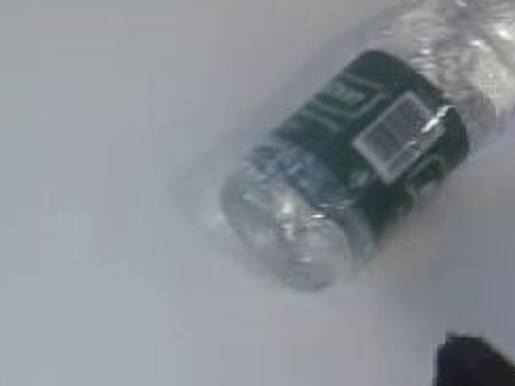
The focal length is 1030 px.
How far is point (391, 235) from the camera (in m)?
0.42
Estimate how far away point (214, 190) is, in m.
0.44
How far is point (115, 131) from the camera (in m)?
0.45
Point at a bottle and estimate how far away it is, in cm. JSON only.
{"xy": [328, 184], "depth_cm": 37.6}
